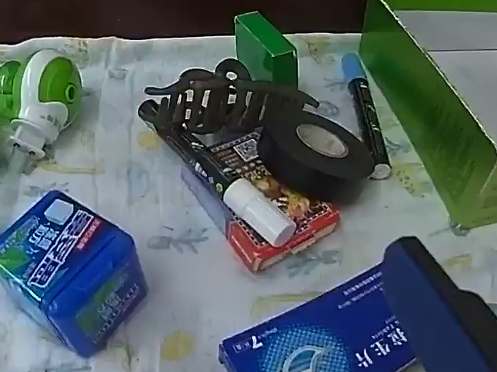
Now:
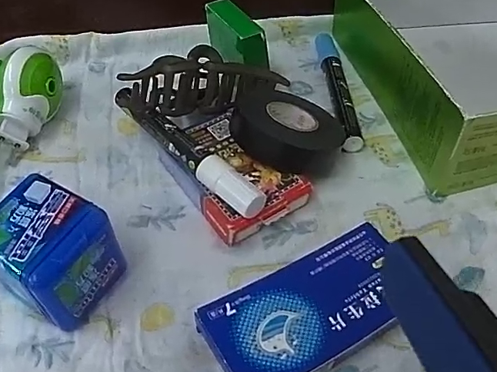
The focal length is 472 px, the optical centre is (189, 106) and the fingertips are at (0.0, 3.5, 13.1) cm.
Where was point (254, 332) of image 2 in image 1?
[280, 367]
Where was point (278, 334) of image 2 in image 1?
[304, 370]
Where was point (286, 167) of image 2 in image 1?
[314, 193]
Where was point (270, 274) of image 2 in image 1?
[297, 306]
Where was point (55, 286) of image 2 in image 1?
[76, 314]
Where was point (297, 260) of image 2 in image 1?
[325, 293]
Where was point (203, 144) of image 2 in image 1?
[230, 166]
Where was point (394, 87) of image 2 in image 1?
[424, 115]
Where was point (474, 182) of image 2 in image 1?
out of view
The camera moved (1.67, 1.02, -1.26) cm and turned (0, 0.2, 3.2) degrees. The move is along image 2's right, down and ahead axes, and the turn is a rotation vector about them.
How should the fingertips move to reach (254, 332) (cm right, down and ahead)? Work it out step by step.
Same point in image 1: (280, 367)
Lens distortion: too large to triangulate
Depth ≈ 19.7 cm
Right of the camera ≈ 3.0 cm
Down from the camera ≈ 10.4 cm
From the fingertips = (right, down, depth) - fingertips = (3.0, 10.4, 19.7) - (0.0, 3.5, 13.1) = (3.0, 6.9, 6.6) cm
Between the fingers? no
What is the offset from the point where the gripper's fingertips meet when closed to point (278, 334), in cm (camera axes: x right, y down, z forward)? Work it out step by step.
Same point in image 1: (304, 370)
Lens distortion: too large to triangulate
Depth ≈ 19.5 cm
Right of the camera ≈ 4.0 cm
Down from the camera ≈ 10.4 cm
From the fingertips = (right, down, depth) - fingertips = (4.0, 10.4, 19.5) - (0.0, 3.5, 13.1) = (4.0, 6.9, 6.4) cm
Between the fingers? no
